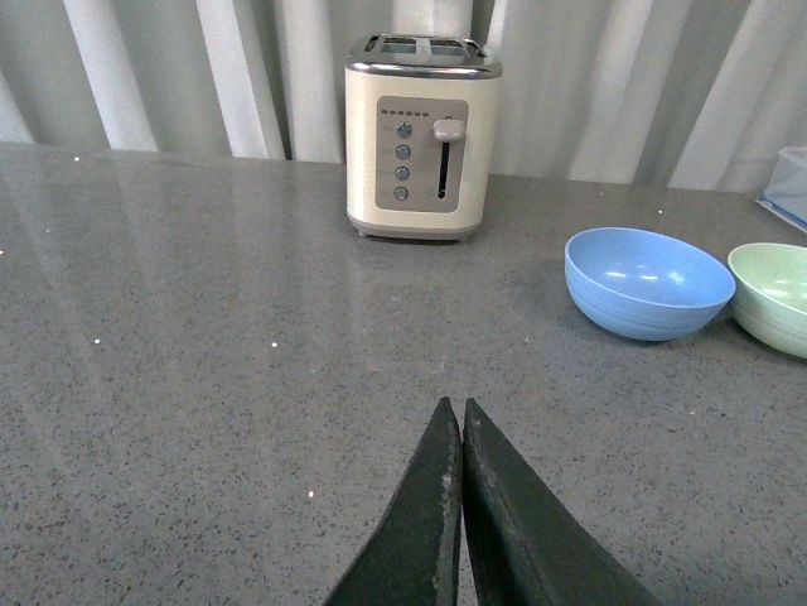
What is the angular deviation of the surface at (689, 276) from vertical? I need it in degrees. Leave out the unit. 23
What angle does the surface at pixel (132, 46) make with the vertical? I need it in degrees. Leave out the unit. 2
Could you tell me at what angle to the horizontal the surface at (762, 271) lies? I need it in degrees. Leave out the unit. 61
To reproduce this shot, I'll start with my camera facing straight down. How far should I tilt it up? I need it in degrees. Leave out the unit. 57
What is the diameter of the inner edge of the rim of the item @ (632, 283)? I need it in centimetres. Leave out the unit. 13
